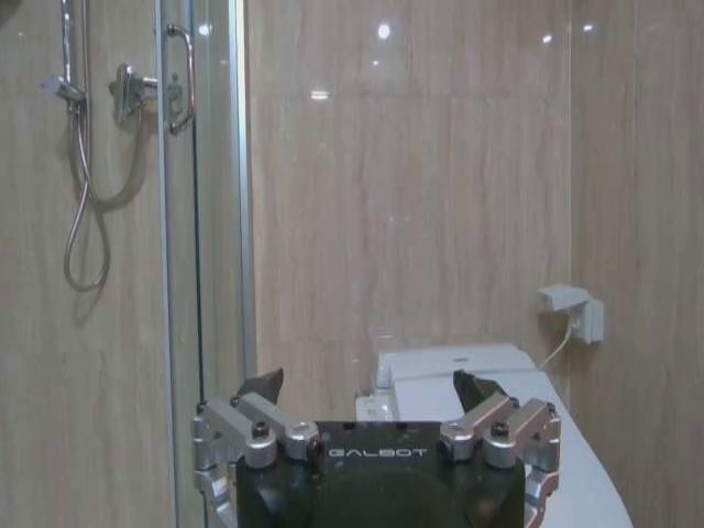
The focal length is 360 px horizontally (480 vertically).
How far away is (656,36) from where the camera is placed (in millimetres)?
856

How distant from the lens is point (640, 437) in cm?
93.9

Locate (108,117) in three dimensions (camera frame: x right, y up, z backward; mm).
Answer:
(-695, 328, -1009)

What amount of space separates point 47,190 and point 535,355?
1463 mm

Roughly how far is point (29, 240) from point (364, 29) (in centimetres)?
107.4

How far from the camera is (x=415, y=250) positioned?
43.08 inches

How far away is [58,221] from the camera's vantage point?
1004 millimetres

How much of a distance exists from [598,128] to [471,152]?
1.215 feet

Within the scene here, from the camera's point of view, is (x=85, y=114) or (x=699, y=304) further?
(x=85, y=114)

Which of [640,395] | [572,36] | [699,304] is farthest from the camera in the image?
[572,36]

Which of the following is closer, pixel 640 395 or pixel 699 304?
pixel 699 304

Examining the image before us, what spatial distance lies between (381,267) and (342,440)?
0.97m

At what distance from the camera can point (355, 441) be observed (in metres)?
0.13

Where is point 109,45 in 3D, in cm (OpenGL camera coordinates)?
(-69.4, 48.2, -101.2)

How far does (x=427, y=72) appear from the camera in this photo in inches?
43.78

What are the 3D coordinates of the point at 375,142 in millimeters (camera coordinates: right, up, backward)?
(69, 297, -1100)

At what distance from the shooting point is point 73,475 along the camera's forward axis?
1.00m

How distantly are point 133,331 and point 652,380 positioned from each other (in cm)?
139.1

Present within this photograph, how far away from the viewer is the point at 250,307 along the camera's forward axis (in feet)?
3.38

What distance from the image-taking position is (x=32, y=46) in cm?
100.9

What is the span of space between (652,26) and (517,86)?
332mm

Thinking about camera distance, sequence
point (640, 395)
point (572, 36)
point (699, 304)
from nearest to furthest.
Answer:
point (699, 304) < point (640, 395) < point (572, 36)
